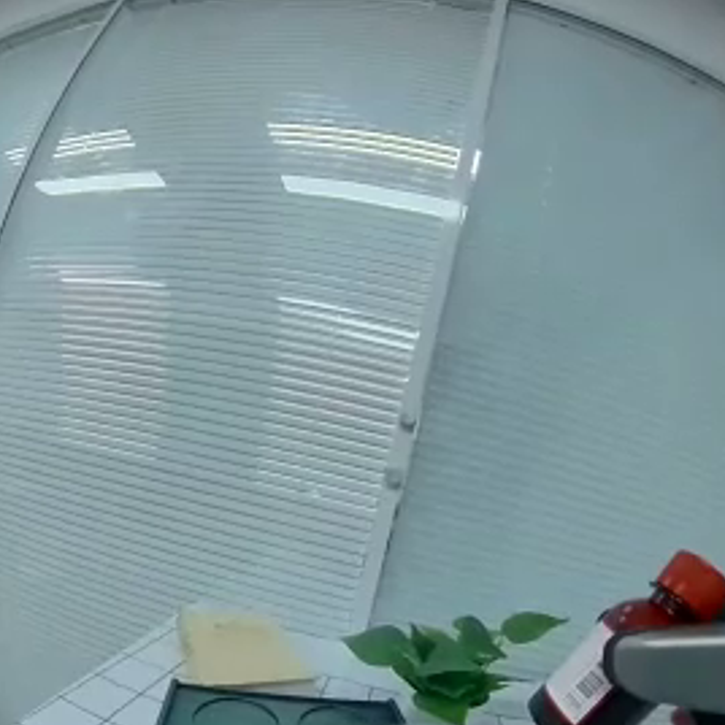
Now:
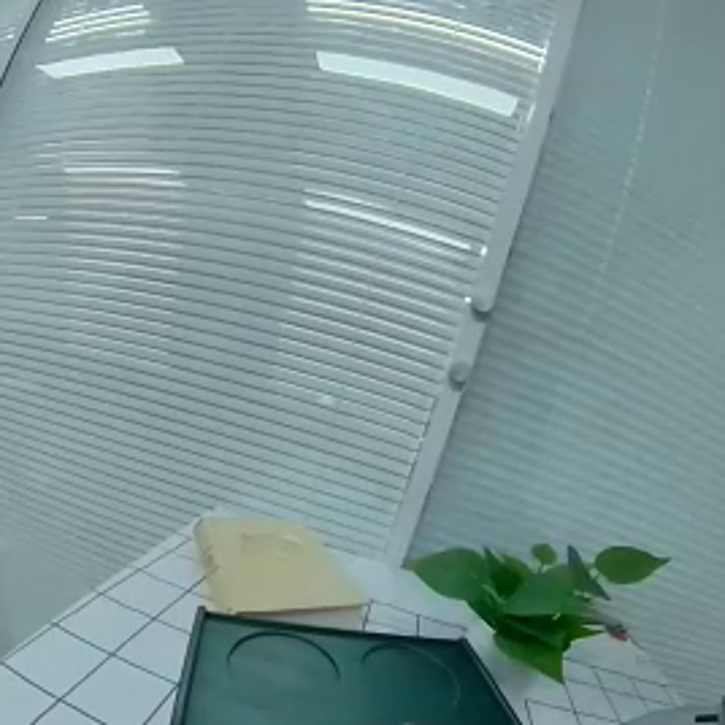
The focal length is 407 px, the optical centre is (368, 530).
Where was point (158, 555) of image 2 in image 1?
[144, 644]
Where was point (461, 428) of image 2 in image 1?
[407, 510]
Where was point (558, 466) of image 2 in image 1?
[499, 535]
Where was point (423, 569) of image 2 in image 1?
[355, 643]
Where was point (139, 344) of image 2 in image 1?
[128, 441]
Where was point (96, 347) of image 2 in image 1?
[89, 451]
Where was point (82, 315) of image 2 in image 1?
[76, 422]
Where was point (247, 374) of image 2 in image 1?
[220, 473]
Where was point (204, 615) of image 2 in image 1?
[177, 685]
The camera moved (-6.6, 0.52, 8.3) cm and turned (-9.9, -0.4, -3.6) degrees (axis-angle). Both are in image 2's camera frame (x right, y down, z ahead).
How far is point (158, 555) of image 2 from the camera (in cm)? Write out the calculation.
In image 1: (144, 644)
Lens distortion: too large to triangulate
Depth: about 49.6 cm
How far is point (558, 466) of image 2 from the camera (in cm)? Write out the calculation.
In image 1: (499, 535)
Lens distortion: too large to triangulate
Depth: about 63.3 cm
